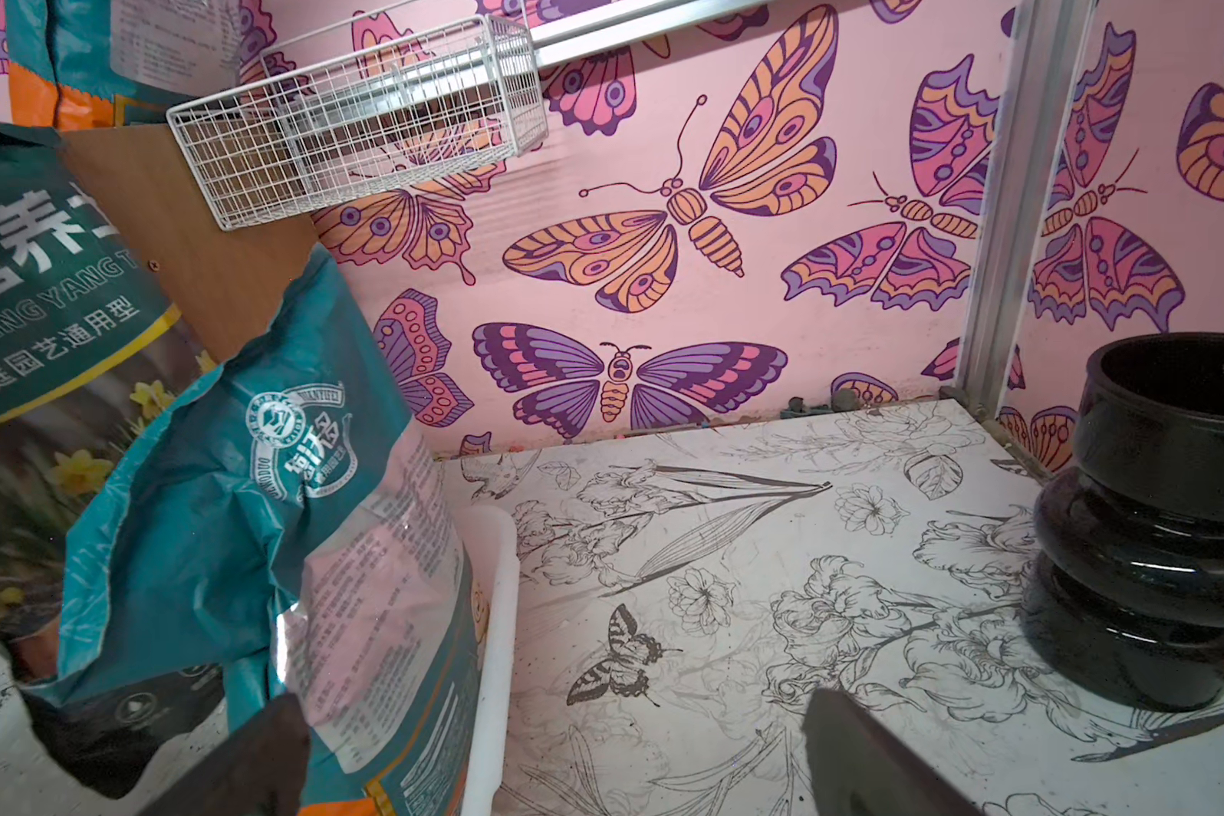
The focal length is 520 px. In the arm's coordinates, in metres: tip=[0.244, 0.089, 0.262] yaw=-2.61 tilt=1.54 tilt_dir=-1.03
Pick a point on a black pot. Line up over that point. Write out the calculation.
Black pot: at (1172, 529)
Spot straight below the gripper: below the image
Offset right in the image ≈ 0.284 m
Offset up in the image ≈ 0.151 m
Image right, in the arm's axes = (cos(yaw), sin(yaw)) = (cos(-2.61), sin(-2.61)) = (-0.862, -0.507)
Image up, in the arm's axes = (-sin(yaw), cos(yaw)) = (0.507, -0.862)
Move = offset right * image right + offset up * image up = 0.284 * (-0.862, -0.507) + 0.151 * (0.507, -0.862) = (-0.168, -0.274) m
New position = tip + move = (0.244, 0.089) + (-0.168, -0.274) = (0.076, -0.185) m
Length of the move = sqrt((-0.168)^2 + (-0.274)^2) = 0.321 m
Lined up already (within 0.02 m)? 0.321 >= 0.02, so no
